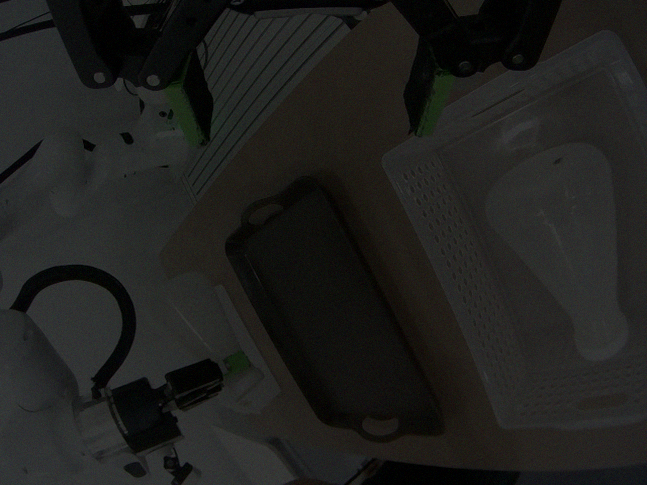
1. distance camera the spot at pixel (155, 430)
340 millimeters
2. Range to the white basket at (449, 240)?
312 millimeters
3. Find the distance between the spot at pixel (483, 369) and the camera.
294 millimeters
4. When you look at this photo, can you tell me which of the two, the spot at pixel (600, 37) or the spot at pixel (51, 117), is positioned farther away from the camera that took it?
the spot at pixel (51, 117)
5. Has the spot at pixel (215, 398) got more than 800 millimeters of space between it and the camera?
yes
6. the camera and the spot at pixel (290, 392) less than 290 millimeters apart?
no
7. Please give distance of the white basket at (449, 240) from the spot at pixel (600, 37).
211 millimeters
